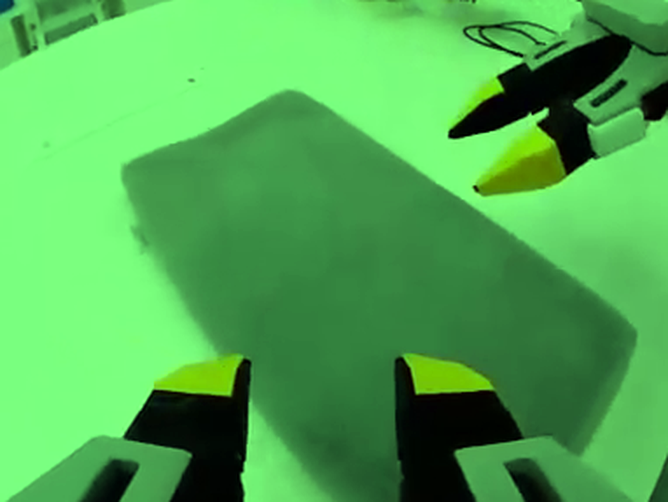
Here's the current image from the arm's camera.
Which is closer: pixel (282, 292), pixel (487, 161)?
Pixel (282, 292) is closest.
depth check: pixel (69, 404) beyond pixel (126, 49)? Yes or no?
no
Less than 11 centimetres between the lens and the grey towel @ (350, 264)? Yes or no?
no
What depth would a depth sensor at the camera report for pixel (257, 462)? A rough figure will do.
It's 16 centimetres away.
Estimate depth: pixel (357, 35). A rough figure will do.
It's about 52 centimetres away.
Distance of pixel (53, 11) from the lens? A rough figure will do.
Its depth is about 147 centimetres.
